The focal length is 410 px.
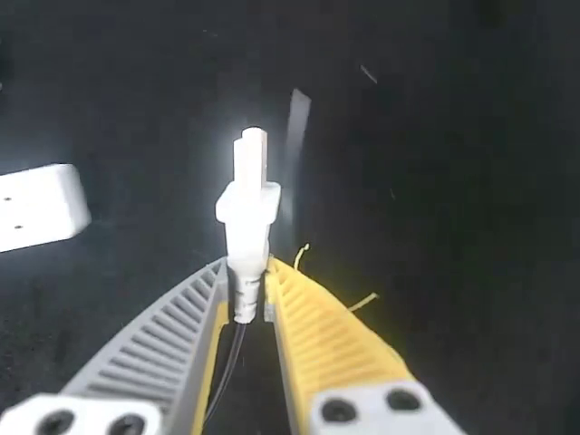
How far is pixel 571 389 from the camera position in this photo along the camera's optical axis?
25.4cm

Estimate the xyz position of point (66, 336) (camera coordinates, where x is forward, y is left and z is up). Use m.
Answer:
(0.205, 0.105, -0.062)

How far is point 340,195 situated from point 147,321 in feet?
0.43

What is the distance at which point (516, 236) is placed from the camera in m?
0.23

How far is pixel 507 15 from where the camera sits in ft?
0.65

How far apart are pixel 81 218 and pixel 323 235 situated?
11.4 centimetres

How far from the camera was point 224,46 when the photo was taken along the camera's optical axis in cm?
18.5

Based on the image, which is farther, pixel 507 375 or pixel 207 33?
pixel 507 375

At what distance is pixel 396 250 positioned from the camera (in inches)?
8.61

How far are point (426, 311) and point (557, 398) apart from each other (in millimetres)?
112

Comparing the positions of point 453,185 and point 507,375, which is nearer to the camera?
point 453,185

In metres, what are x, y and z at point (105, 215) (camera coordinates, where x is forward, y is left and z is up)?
(0.194, 0.082, -0.002)

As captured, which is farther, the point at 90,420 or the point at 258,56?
the point at 258,56

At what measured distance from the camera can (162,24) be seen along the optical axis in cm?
17.9

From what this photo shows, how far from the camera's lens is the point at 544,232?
0.23 meters

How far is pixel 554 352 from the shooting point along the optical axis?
0.809ft

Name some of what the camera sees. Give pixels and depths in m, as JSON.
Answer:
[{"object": "white two-prong plug", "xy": [247, 213], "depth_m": 0.111}]

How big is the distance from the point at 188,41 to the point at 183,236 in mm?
90
